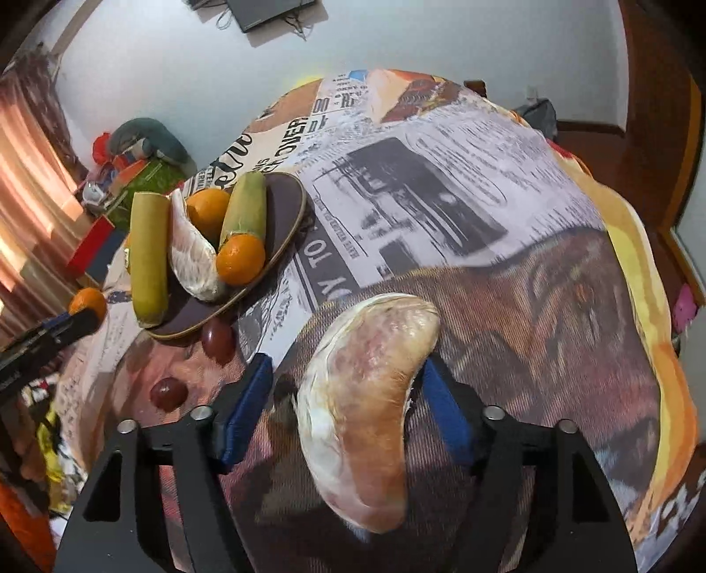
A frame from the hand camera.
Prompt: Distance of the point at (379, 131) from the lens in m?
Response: Approximately 0.294 m

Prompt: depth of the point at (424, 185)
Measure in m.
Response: Approximately 0.194 m

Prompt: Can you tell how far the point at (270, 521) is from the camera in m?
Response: Approximately 0.082 m

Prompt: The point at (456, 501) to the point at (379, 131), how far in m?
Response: Approximately 0.354 m

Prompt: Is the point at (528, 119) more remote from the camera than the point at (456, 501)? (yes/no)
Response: Yes

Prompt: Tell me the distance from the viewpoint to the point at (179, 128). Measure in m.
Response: Approximately 1.225 m

